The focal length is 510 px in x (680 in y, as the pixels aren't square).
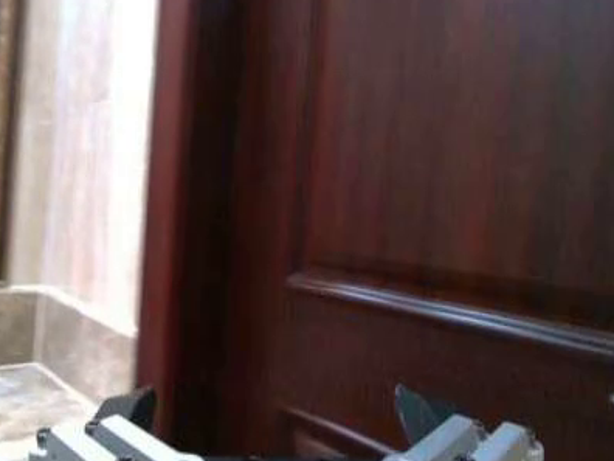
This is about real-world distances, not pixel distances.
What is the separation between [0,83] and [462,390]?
0.87m

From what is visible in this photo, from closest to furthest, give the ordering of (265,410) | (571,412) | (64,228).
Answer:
(571,412) → (265,410) → (64,228)

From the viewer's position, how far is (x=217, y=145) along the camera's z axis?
764mm

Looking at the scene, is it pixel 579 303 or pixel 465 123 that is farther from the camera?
pixel 465 123

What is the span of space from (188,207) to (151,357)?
0.18 meters

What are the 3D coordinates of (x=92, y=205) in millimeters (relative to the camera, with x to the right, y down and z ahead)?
(-396, -35, 888)

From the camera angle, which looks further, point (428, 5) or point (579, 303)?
point (428, 5)

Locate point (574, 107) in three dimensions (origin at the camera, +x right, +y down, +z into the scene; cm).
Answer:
(25.5, -8.8, 51.5)

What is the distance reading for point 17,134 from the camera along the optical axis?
93.5 centimetres

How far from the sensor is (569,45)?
0.52 m

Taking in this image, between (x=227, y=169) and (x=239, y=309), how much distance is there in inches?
6.47

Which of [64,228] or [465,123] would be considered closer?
[465,123]

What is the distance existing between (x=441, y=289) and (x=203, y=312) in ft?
1.16

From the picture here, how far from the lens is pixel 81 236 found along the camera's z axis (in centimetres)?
90.7

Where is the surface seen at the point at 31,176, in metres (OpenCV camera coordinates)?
(-0.562, -0.084, 0.971)

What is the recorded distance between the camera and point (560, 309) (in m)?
0.52

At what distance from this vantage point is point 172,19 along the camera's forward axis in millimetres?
729

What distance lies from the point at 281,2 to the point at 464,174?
349 mm

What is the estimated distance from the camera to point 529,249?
53.5 centimetres

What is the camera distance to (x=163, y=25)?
741 mm

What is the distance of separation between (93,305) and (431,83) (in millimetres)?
628

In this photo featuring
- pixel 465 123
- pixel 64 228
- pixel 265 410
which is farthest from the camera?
pixel 64 228

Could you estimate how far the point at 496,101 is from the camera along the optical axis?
561 millimetres
